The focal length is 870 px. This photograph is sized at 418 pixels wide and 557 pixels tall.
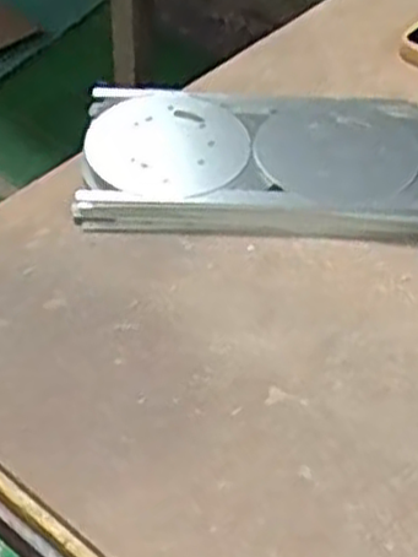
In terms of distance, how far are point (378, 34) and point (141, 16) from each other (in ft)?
1.594

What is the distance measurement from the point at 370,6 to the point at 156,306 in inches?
13.36

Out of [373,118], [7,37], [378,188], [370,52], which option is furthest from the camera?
[7,37]

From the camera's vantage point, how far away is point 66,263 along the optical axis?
1.571 ft

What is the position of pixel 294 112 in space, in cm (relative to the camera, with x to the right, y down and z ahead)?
(5.2, -10.0, 54.9)

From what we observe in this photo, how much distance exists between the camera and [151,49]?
1096 millimetres

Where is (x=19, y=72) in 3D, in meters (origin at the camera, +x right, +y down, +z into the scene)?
(-0.406, -0.434, 1.914)

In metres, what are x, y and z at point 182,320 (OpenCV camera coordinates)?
(-0.014, 0.022, 0.449)

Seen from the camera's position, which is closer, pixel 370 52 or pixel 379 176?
pixel 379 176

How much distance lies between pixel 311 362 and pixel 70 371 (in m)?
0.120

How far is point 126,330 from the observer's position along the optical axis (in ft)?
1.459

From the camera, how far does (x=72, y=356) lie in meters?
0.431

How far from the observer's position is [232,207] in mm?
500

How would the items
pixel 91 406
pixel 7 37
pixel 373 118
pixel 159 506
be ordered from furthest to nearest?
pixel 7 37
pixel 373 118
pixel 91 406
pixel 159 506

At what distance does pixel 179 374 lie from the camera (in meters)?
0.425

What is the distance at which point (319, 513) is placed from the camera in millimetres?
374

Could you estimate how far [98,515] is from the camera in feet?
1.201

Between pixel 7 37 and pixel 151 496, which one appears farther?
pixel 7 37

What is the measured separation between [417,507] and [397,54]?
0.356 m

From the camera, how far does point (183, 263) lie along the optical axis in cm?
47.8

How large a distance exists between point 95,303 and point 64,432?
85 millimetres
